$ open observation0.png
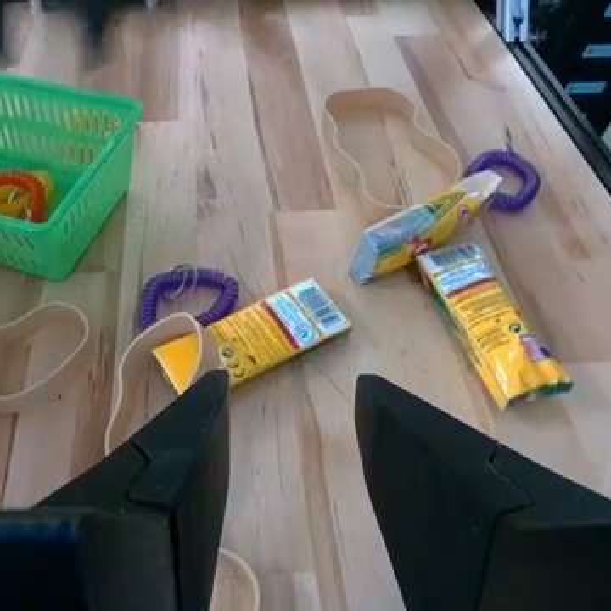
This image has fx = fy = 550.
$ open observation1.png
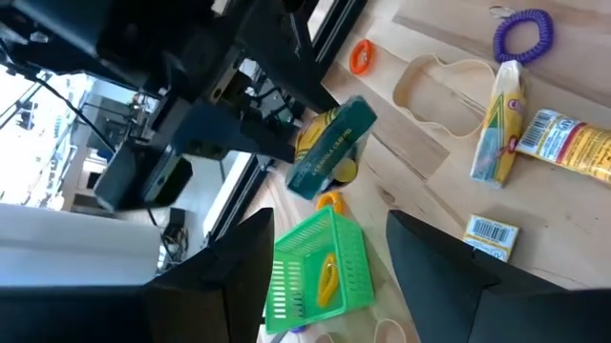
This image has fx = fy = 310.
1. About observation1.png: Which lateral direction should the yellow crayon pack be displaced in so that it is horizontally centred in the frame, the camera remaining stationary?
left
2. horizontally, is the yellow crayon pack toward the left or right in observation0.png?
right
